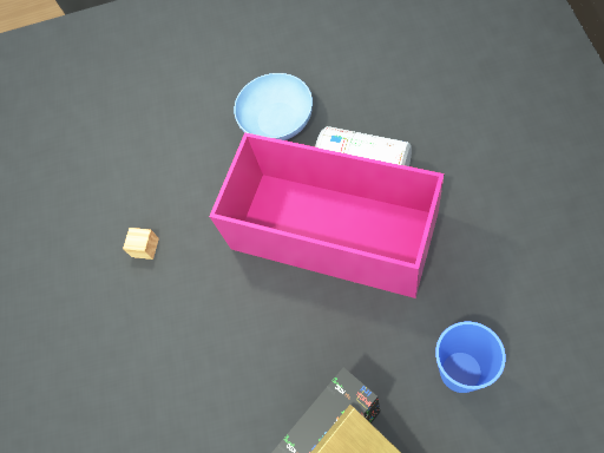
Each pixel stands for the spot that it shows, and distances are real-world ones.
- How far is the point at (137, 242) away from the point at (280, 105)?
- 29.7 cm.
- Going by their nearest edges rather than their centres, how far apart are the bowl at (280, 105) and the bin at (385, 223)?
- 3.5 cm.
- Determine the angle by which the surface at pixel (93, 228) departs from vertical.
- 90°.
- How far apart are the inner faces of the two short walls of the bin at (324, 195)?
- 24.7 cm.
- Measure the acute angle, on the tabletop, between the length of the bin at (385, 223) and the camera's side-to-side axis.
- 19°.
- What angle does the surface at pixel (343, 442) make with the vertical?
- 50°.
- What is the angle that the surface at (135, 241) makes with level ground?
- 0°.
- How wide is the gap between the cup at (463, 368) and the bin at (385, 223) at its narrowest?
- 6.8 cm.
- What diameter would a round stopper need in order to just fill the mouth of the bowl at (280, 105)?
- 11.3 cm.
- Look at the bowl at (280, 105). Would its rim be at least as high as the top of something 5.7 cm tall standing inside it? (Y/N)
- N.
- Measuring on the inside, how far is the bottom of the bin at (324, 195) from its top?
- 10.0 cm.
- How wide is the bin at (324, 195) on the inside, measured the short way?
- 11.4 cm.
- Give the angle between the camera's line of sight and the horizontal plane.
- 64°.
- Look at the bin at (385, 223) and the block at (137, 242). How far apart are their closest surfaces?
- 10.8 cm.
